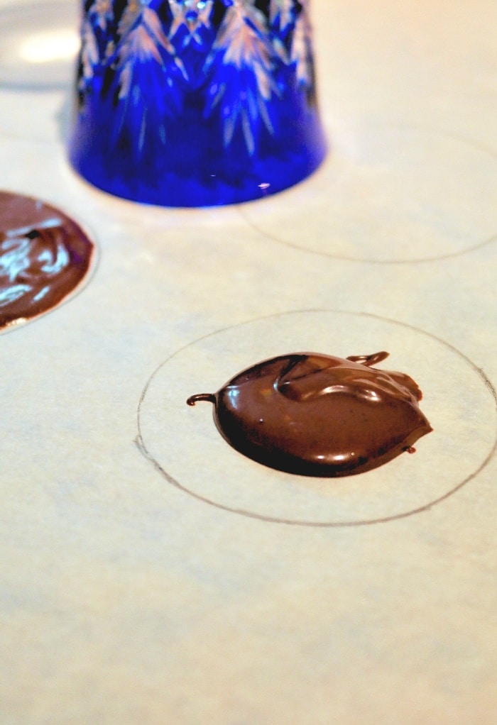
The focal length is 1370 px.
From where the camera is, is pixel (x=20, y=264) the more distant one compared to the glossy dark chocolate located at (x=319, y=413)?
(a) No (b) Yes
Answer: (b) Yes
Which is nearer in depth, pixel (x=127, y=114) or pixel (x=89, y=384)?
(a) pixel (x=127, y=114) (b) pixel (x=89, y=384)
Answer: (b) pixel (x=89, y=384)
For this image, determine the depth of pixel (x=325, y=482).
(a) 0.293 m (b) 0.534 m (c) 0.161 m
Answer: (a) 0.293 m
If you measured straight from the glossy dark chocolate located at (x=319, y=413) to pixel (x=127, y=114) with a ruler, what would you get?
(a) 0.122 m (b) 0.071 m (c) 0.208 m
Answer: (a) 0.122 m
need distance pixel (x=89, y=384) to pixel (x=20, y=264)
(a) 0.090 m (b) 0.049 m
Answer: (b) 0.049 m
